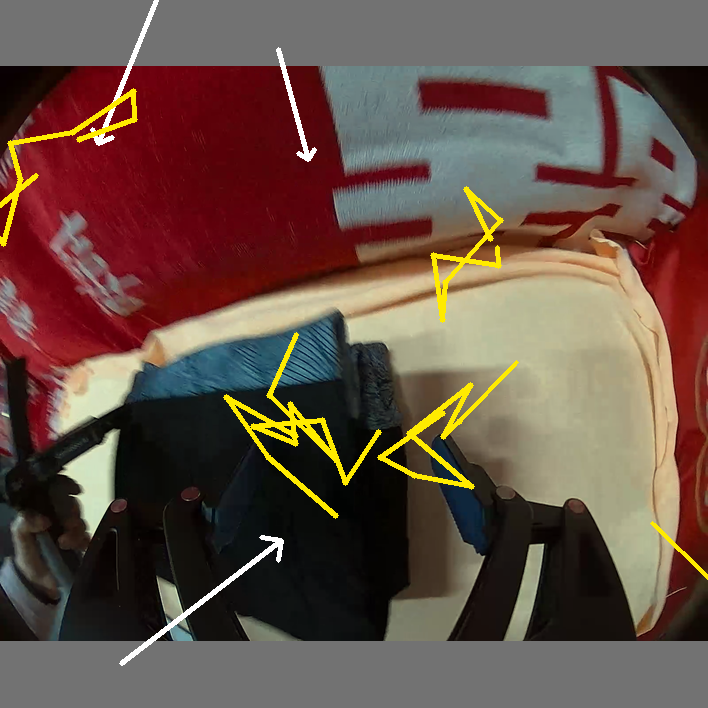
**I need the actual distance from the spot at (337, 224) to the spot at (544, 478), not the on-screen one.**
9.0 inches

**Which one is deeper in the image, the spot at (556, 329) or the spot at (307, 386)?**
the spot at (556, 329)

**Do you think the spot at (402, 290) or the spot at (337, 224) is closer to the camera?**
the spot at (337, 224)

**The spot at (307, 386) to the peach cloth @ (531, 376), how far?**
6.1 inches

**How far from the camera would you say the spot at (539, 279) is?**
7.1 inches

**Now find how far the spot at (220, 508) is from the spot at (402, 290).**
7.5 inches

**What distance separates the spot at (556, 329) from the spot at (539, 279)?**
1.8 inches

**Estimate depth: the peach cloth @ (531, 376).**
6.5 inches

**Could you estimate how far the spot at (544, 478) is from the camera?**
5.6 inches

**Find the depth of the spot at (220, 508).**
2.7 inches

